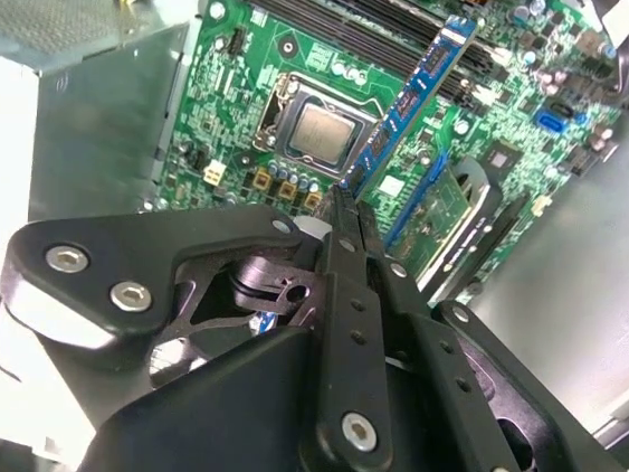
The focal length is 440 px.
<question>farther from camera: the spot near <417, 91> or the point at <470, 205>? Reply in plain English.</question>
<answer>Between the spot near <417, 91> and the point at <470, 205>, the object deeper in the scene is the point at <470, 205>.</answer>
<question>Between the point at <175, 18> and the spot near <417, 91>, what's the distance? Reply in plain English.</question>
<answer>The actual distance between the point at <175, 18> and the spot near <417, 91> is close to 0.158 m.</answer>
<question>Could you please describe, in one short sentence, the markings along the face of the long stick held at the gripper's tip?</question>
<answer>It has a row of dark rectangular chips along it, with small pale markings.</answer>
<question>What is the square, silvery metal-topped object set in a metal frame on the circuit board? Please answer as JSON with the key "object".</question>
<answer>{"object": "computer processor in its socket"}</answer>
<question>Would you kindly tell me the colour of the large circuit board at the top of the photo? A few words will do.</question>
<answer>Mostly bright green</answer>
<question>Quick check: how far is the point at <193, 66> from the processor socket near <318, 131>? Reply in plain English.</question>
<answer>Taking depth into account, the point at <193, 66> and the processor socket near <318, 131> are 0.083 m apart.</answer>
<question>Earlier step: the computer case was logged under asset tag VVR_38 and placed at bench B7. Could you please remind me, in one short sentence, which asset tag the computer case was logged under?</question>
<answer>The computer case was logged under asset tag VVR_38.</answer>
